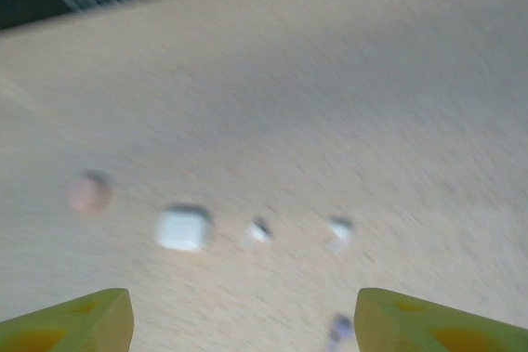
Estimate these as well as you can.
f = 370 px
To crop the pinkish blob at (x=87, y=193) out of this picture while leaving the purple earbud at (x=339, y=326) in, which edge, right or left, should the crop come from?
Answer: left
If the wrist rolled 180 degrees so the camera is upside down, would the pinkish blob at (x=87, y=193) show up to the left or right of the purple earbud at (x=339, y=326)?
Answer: right
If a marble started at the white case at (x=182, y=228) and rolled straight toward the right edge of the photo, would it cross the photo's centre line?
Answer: yes
